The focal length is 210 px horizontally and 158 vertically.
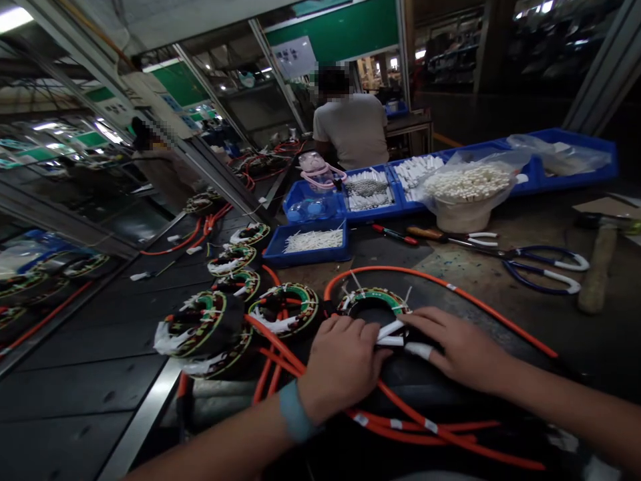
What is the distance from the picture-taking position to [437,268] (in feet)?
1.243

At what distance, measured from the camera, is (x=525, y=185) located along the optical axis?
41.6cm

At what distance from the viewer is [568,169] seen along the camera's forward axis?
0.389 metres

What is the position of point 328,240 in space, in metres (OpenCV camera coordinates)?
(0.022, 0.000, 0.543)

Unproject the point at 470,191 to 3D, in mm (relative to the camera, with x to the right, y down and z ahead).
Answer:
(263, -116, 330)

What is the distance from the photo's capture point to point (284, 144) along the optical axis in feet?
6.007

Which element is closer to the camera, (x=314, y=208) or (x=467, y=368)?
(x=467, y=368)

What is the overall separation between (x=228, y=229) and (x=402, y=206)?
67.8 cm

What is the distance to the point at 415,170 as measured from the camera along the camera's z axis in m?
0.528

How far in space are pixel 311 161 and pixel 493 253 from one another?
0.521m

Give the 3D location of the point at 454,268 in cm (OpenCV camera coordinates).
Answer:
(25.4, 7.1, 36.4)

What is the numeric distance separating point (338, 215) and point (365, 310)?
0.307 meters

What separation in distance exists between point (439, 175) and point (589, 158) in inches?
14.53

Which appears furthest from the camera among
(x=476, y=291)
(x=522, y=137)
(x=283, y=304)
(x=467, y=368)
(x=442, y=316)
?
(x=522, y=137)

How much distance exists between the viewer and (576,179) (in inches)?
15.25

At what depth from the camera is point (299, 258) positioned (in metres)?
0.498

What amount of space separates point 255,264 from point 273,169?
38.83 inches

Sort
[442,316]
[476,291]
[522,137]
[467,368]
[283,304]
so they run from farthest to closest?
[522,137] → [283,304] → [476,291] → [442,316] → [467,368]

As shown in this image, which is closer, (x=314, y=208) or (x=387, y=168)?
(x=314, y=208)

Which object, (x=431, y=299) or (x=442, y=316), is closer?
(x=442, y=316)

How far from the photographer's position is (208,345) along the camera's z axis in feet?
1.180

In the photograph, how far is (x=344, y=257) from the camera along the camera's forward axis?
0.476 meters

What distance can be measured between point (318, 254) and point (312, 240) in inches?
3.67
